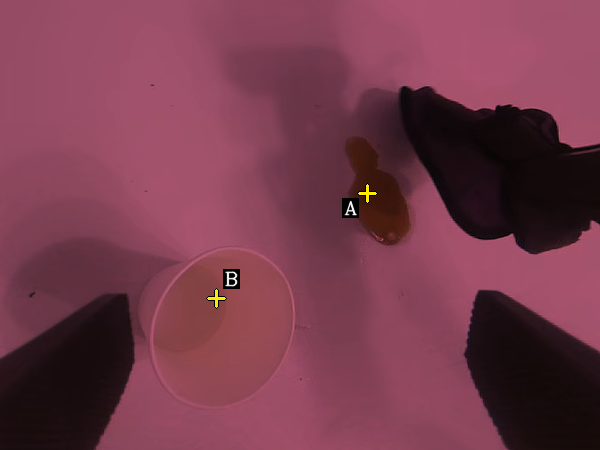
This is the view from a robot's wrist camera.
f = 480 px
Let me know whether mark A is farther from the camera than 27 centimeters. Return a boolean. true
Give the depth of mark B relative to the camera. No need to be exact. ~30 centimeters
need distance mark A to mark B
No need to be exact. ~14 centimeters
